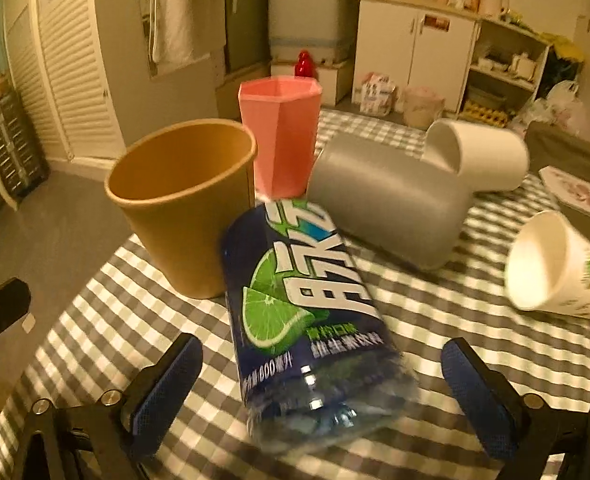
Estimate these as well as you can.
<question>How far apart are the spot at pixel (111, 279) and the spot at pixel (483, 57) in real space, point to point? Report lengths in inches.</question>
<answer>84.5 in.</answer>
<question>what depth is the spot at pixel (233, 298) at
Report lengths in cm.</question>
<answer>12.6 cm.</answer>
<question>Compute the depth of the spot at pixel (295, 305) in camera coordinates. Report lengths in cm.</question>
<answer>10.0 cm.</answer>
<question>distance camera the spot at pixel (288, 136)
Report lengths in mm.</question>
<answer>207 mm.</answer>
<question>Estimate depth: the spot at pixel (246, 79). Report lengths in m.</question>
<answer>1.592 m.</answer>
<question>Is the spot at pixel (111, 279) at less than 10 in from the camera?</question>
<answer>Yes.</answer>
